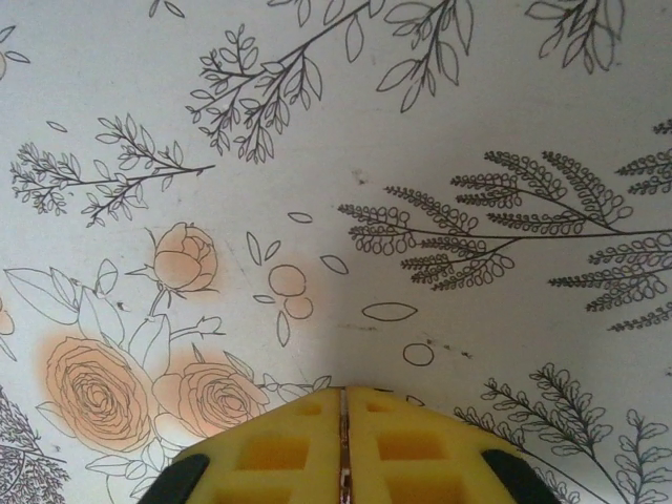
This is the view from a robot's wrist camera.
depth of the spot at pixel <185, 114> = 9 cm
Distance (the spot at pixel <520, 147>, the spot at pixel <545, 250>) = 2 cm
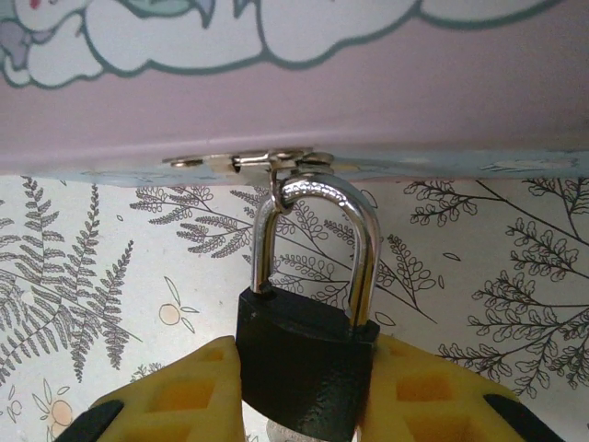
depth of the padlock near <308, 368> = 8 cm
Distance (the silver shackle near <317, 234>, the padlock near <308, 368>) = 5 cm
